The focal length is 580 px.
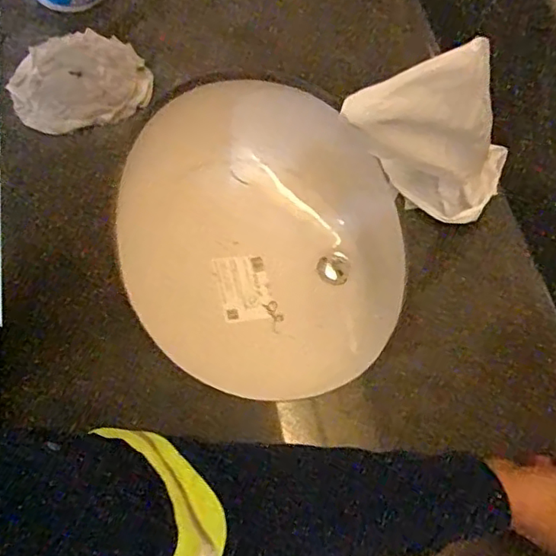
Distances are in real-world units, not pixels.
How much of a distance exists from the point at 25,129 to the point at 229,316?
35.1 centimetres

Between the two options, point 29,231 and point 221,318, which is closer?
point 29,231

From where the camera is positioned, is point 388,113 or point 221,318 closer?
point 388,113

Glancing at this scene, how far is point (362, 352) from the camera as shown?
2.725 ft

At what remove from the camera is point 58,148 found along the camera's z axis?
710mm

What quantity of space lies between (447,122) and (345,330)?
0.365m

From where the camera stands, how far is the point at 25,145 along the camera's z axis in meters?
0.701

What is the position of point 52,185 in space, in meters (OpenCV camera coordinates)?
(-0.267, -0.110, 0.692)

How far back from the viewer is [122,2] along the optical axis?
2.658ft

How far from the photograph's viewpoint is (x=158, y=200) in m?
0.862

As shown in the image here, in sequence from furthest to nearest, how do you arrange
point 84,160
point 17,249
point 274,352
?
1. point 274,352
2. point 84,160
3. point 17,249

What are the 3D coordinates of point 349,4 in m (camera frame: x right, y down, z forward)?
(0.103, -0.396, 0.842)

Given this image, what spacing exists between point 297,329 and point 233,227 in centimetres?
18.0

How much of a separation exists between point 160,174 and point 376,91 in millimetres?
425

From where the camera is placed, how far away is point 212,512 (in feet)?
1.087

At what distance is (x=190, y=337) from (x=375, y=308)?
27.7 centimetres

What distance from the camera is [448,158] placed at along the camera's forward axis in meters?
0.592

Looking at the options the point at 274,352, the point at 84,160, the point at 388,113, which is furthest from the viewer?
the point at 274,352

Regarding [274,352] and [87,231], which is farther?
[274,352]

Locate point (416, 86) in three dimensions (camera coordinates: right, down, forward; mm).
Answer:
(127, -176, 534)

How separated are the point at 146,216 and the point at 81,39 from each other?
25.1 centimetres

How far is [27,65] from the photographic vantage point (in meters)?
0.758

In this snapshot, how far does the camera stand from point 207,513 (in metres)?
0.329
